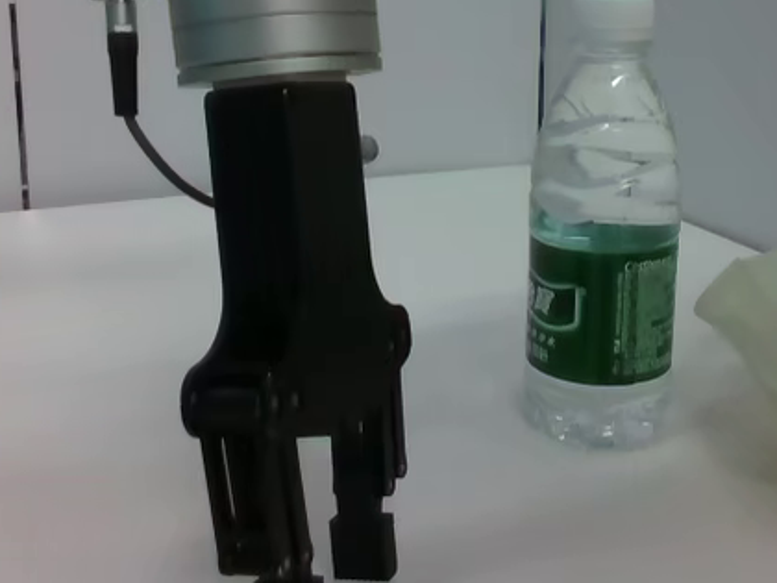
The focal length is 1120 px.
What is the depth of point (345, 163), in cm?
28.9
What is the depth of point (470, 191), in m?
0.853
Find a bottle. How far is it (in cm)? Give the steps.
Pixel: (605, 217)
Endpoints: (530, 218), (680, 222)
Size in pixels = sqrt((680 - 530)**2 + (222 - 218)**2) = 150 px
Real size ~ 5.7 cm
Distance = focal length * real size / size in pixels = 1120 * 5.7 / 150 = 42.6 cm
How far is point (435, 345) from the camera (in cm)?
55.0
